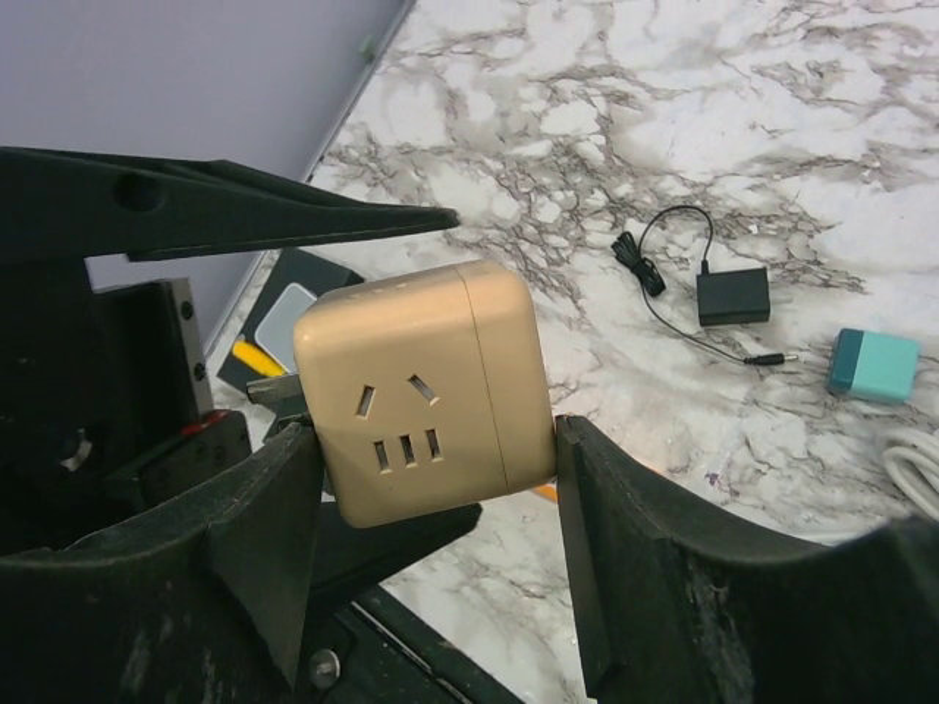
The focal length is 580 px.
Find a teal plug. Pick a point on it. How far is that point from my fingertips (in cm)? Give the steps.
Where the fingertips would meet: at (451, 431), depth: about 14.9 cm
Teal plug: at (872, 367), depth: about 36.6 cm
Ahead = object depth - fingertip depth = 36.6 - 14.9 = 21.7 cm
Right of the fingertips: about 26.2 cm
Down from the fingertips: about -1.2 cm
Total distance = sqrt(ahead^2 + right^2 + down^2) = sqrt(21.7^2 + 26.2^2 + (-1.2)^2) = 34.0 cm
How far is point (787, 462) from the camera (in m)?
0.394
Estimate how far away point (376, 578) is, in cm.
16.6
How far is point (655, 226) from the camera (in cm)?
48.0
